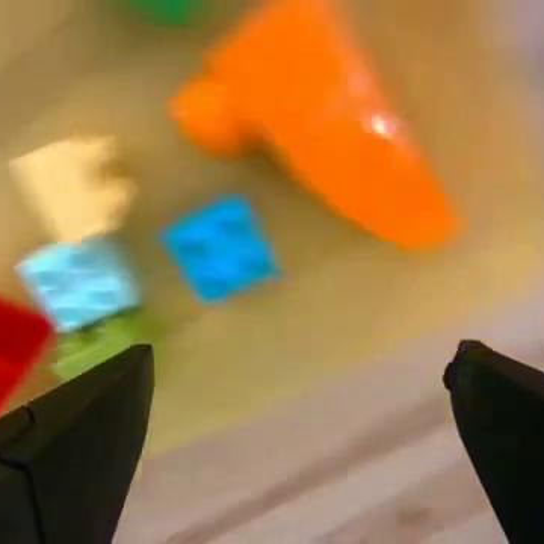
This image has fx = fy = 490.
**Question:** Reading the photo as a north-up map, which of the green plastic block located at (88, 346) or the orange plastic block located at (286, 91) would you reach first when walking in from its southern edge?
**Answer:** the green plastic block

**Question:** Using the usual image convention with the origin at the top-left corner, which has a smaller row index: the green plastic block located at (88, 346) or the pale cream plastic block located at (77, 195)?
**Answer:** the pale cream plastic block

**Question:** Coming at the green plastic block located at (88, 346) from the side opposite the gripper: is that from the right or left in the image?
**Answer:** left

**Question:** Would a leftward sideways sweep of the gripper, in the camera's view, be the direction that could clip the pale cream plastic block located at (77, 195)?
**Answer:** yes

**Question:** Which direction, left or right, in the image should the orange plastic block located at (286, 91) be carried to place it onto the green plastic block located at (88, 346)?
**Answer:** left

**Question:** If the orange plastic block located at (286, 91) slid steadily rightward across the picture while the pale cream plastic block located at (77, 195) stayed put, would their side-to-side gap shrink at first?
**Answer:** no

